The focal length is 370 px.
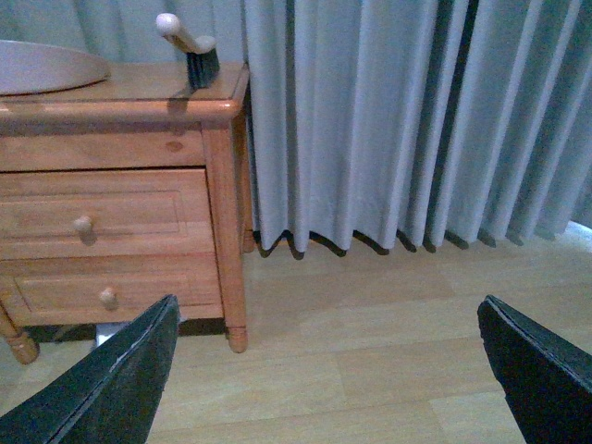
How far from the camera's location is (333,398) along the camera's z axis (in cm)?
69.3

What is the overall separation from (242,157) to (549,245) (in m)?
0.964

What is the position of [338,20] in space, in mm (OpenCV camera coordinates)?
(87, -427, 758)

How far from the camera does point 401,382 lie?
727mm

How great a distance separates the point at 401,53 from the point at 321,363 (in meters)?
0.677

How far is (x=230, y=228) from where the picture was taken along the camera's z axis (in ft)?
1.907

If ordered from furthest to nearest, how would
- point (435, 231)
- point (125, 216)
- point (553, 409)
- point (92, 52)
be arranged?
point (435, 231)
point (92, 52)
point (125, 216)
point (553, 409)

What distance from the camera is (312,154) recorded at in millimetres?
857

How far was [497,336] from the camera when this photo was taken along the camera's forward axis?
0.092 metres

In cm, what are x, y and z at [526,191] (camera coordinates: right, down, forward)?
(61.1, -9.4, 96.7)

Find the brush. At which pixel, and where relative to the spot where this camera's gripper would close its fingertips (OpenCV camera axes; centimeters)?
[190,51], offset (-16.2, -27.9, 43.4)

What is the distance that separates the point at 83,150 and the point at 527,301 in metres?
1.029

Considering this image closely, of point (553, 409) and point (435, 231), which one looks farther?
point (435, 231)

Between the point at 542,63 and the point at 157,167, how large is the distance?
2.676 feet

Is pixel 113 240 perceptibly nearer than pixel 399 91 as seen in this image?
Yes

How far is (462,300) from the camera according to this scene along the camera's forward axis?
37.00 inches

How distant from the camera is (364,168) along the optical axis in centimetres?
92.2

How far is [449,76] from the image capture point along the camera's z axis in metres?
0.781
